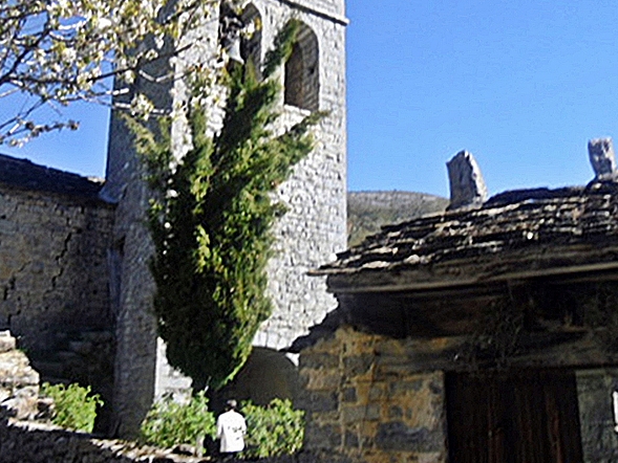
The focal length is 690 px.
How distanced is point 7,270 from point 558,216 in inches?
420

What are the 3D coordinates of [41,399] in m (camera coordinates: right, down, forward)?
(-3.35, 2.11, 8.76)

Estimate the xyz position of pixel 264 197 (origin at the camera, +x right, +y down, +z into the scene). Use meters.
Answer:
(-0.61, -0.47, 9.76)

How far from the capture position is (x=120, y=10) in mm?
5579

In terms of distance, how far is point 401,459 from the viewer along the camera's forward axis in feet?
15.3

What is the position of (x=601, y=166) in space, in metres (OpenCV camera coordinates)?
(6.15, -1.38, 14.39)

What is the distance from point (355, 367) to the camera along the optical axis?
16.2 feet

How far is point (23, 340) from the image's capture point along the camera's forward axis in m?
12.1

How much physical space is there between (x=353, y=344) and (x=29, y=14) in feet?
11.2

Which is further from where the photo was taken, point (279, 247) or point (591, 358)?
point (279, 247)

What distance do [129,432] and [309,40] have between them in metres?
8.58

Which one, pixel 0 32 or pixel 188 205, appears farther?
pixel 188 205

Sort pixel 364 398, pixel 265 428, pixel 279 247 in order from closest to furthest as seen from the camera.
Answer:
pixel 364 398
pixel 265 428
pixel 279 247

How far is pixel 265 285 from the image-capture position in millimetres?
9690

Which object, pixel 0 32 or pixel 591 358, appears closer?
pixel 591 358

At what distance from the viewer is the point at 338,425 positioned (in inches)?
195

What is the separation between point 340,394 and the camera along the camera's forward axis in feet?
16.3

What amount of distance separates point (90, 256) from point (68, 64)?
8490 mm

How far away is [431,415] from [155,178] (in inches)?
250

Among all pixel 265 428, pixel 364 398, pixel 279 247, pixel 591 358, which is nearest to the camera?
pixel 591 358

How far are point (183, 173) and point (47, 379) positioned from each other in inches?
157

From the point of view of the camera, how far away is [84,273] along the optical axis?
13280 millimetres

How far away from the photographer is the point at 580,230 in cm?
386
